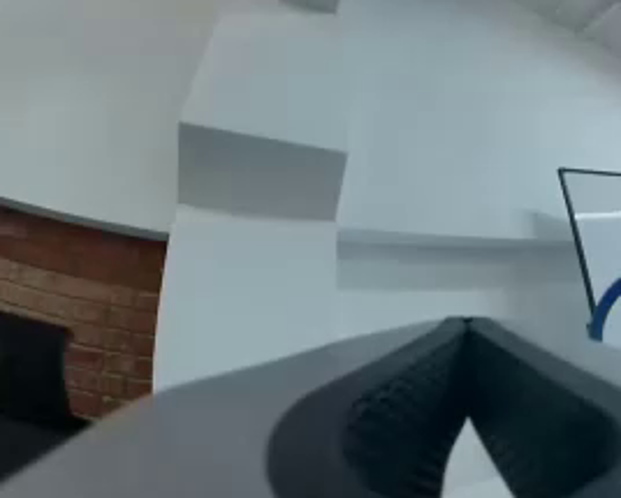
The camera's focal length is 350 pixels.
Q: Along the optical axis, what's the offset from the spot at pixel x=274, y=10 to the spot at pixel x=508, y=61? Answer in a sentence.
A: How much farther the spot at pixel x=508, y=61 is than the spot at pixel x=274, y=10 from the camera: 0.41 meters.
Q: am i right that the spot at pixel x=462, y=249 is further from camera than the spot at pixel x=554, y=24
A: No
Q: Could you estimate how far the spot at pixel x=541, y=121 is from the camera? Answer in a sentence.
A: In camera coordinates, the spot at pixel x=541, y=121 has a depth of 1.28 meters.
Q: Camera distance of the spot at pixel x=332, y=89? Answer in a sentence.
A: The spot at pixel x=332, y=89 is at a depth of 0.91 meters.
Q: What's the z-distance of the spot at pixel x=568, y=121 from the camera? Answer in a sentence.
A: The camera is separated from the spot at pixel x=568, y=121 by 1.32 meters.
Q: In three-dimensional space, how far apart are the spot at pixel x=508, y=61 and the spot at pixel x=332, y=89? Answer in a sentence.
A: The direct distance between the spot at pixel x=508, y=61 and the spot at pixel x=332, y=89 works out to 1.11 meters.
